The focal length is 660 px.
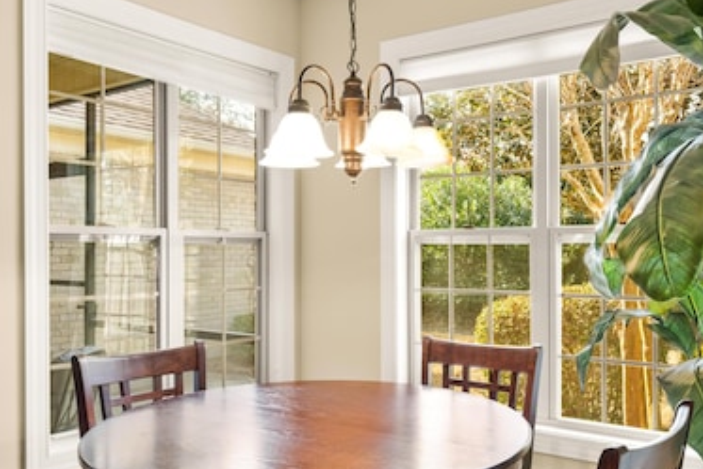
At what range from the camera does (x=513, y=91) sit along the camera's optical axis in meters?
3.02

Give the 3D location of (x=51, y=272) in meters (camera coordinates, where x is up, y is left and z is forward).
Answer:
(-0.15, 1.20, 2.74)

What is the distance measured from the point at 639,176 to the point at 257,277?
2347 millimetres

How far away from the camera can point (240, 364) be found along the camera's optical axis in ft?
11.5

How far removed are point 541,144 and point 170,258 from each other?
70.5 inches

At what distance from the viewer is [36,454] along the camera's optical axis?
253cm

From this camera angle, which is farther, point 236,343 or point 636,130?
point 236,343

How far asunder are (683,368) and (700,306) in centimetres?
22

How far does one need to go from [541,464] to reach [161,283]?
6.23ft

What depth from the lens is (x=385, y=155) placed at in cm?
183

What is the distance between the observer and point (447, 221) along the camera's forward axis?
3.24 m

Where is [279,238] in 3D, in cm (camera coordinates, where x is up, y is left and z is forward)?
(-2, 38, 362)

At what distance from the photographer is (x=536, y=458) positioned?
2.78m

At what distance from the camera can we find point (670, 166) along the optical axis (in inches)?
57.4

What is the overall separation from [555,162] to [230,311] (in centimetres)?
179

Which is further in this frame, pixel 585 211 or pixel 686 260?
pixel 585 211

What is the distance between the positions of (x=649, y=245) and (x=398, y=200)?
2.03m

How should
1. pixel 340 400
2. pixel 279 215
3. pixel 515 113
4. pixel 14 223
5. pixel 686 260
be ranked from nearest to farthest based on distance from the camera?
pixel 686 260 < pixel 340 400 < pixel 14 223 < pixel 515 113 < pixel 279 215

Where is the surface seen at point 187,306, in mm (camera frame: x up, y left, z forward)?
(-353, 798, 3287)

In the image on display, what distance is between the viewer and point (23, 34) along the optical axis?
100.0 inches

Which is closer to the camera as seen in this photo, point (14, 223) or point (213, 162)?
point (14, 223)

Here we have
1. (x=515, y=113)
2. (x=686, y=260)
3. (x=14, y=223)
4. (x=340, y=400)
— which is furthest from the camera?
(x=515, y=113)

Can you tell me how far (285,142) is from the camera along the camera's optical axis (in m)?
1.86
